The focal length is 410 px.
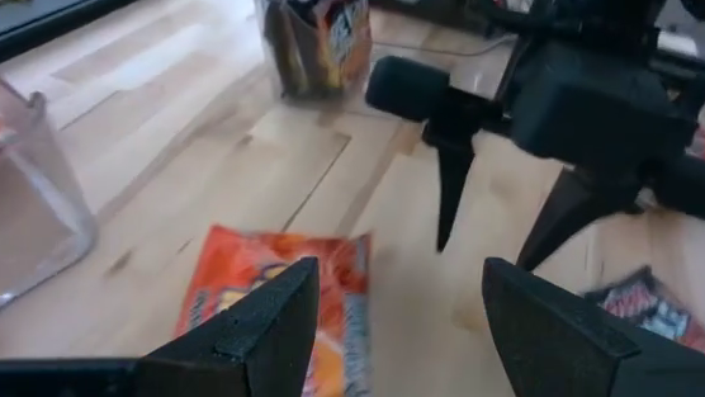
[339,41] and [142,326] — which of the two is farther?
[339,41]

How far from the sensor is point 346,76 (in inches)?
16.31

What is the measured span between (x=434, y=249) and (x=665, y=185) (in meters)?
0.151

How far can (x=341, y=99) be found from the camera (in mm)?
424

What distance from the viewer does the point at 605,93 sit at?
0.138m

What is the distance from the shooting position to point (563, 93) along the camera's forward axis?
14.1cm

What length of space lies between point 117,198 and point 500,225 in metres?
0.298

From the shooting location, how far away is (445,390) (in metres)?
0.236

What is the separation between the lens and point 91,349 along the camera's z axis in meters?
0.239

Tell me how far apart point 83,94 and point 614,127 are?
44.0cm

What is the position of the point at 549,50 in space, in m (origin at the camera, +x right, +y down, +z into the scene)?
(0.083, -0.063, 0.170)

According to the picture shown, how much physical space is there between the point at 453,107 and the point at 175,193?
22.5cm

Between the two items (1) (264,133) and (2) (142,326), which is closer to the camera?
(2) (142,326)

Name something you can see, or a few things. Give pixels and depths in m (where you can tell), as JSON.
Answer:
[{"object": "red packet", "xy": [341, 303], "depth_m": 0.224}, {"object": "clear bin", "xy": [13, 212]}]

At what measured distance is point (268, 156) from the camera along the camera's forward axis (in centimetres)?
35.9

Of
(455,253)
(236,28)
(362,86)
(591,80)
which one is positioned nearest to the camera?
(591,80)

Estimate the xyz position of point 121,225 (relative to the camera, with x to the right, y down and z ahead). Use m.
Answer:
(-0.166, 0.019, 0.299)

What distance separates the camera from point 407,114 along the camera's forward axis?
21.0 cm
